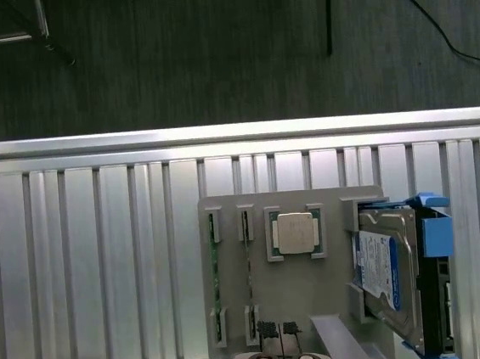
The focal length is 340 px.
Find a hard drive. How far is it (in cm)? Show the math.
Location: (403, 277)
Endpoints: (397, 208), (405, 342)
Size in pixels = √((405 − 397)² + (342 − 208)²) = 134 px
Physical size ≈ 10.1 cm
Distance from the camera = focal length × physical size ÷ size in pixels = 340 × 10.1 ÷ 134 = 25.6 cm
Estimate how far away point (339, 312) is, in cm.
37.1
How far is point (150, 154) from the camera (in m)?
0.378
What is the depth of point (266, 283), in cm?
37.0
